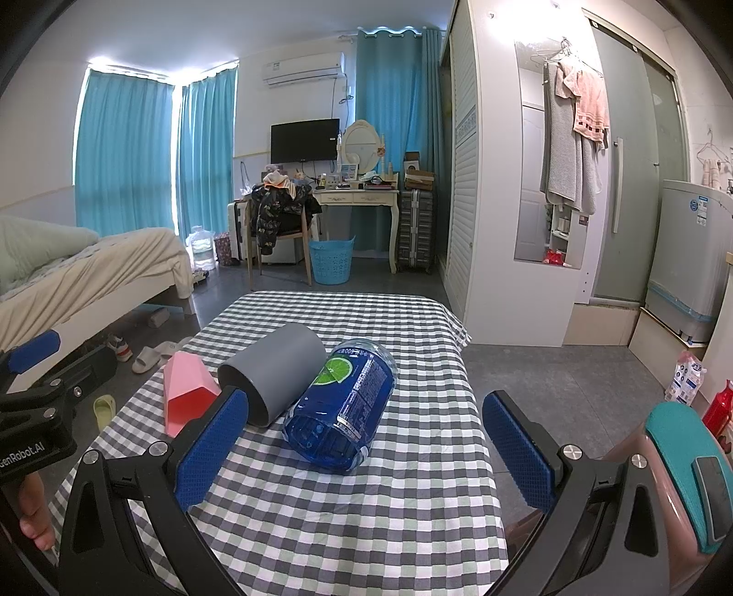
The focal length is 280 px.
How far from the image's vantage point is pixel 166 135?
2.320m

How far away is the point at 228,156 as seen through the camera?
8.658 feet

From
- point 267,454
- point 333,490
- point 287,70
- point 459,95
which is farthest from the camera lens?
point 287,70

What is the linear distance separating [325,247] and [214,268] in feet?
4.500

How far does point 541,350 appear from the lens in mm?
1244

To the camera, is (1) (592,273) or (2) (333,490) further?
(1) (592,273)

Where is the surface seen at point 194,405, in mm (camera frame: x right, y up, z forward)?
(-147, -83, 199)

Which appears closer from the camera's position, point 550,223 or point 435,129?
point 550,223

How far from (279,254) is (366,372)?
2529 millimetres

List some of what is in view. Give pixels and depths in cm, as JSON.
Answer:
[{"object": "grey cup", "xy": [275, 374], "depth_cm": 23.2}, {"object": "blue bottle cup", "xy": [341, 406], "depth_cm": 18.9}]

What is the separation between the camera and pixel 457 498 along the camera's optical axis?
0.168 metres

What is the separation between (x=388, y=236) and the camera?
258.1 cm

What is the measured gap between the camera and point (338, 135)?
2.303 m

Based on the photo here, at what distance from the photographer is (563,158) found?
85.6 cm

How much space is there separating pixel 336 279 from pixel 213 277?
1181 mm

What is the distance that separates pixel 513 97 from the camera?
0.831 meters

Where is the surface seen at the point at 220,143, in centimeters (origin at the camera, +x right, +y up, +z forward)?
(-172.2, 193.1, 258.1)

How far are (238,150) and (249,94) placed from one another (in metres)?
0.673
